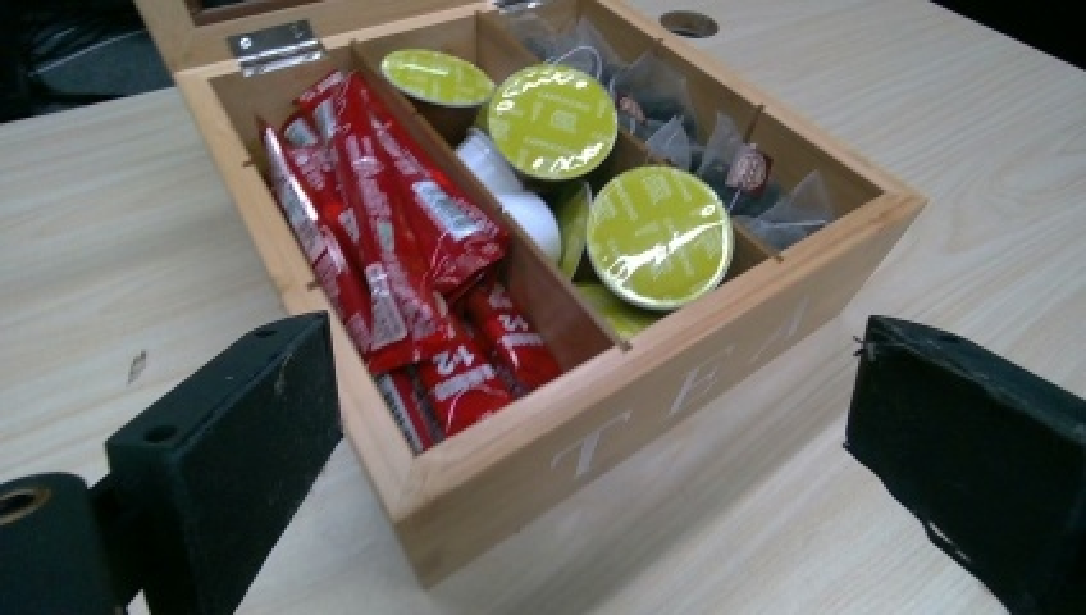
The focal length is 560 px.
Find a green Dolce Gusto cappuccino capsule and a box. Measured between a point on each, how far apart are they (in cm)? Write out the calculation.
Green Dolce Gusto cappuccino capsule: pixel (662, 239), depth ~ 19.9 cm
Box: pixel (462, 493), depth ~ 14.5 cm
Gap across the image ~ 9.6 cm
Depth gap = 19.9 - 14.5 = 5.4 cm
Total distance = sqrt(gap across the image**2 + depth gap**2) = sqrt(9.6**2 + 5.4**2) = 11.0 cm
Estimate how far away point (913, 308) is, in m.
0.282
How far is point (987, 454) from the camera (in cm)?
6.8
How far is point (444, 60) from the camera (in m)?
0.275
